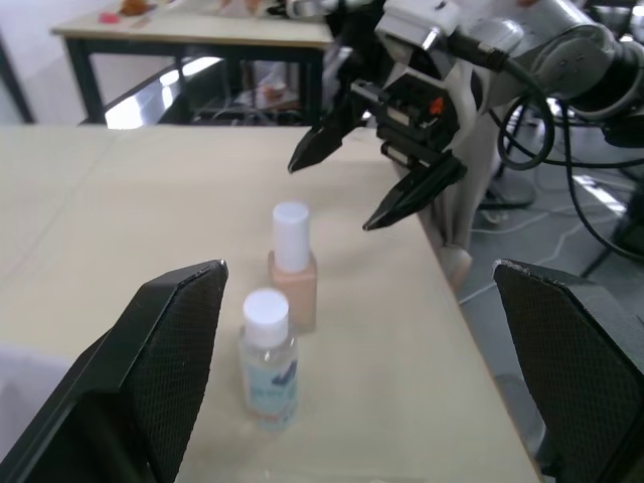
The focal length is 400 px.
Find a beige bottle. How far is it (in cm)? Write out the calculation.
Location: (292, 262)
Edge pixels: (269, 268), (316, 268)
Apparent size = 316 - 269 = 47 px
Physical size: about 3.4 cm
Depth = focal length * physical size / apparent size = 400 * 3.4 / 47 = 28.9 cm
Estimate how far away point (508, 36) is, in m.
0.233
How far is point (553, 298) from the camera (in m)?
0.076
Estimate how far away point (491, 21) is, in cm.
24.4
